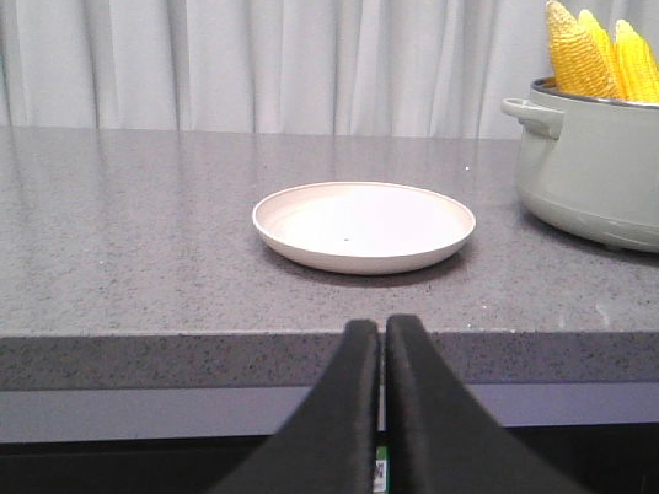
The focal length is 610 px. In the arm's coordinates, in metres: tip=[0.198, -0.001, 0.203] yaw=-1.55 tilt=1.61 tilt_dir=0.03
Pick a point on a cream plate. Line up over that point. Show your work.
Cream plate: pixel (351, 227)
Spot straight below the gripper: below the image
Error right in the image ≈ -0.015 m
Error up in the image ≈ 0.412 m
Image right, in the arm's axes = (cos(yaw), sin(yaw)) = (cos(-1.55), sin(-1.55)) = (0.021, -1.000)
Image up, in the arm's axes = (-sin(yaw), cos(yaw)) = (1.000, 0.021)
Move = error right × image right + error up × image up = -0.015 × (0.021, -1.000) + 0.412 × (1.000, 0.021) = (0.412, 0.024) m
Goal = tip + move = (0.198, -0.001) + (0.412, 0.024) = (0.610, 0.023) m
Distance to move = √(0.412² + 0.024²) = 0.413 m
Lined up before the move (within 0.02 m)? 0.413 ≥ 0.02, so no
